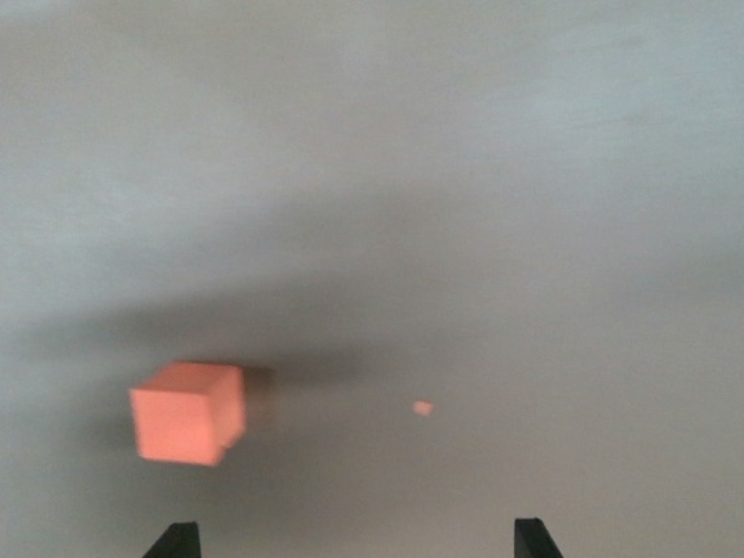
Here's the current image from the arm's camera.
Query: How big is the sideways gap from the hand to the orange crumb @ (420, 408), and which way in centimetres?
Result: 3.6 cm right to line up with the orange crumb @ (420, 408).
Query: Robot, how far forward along the approach axis is the orange crumb @ (420, 408) from your fingertips in centimetres?
Result: 27.5 cm more.
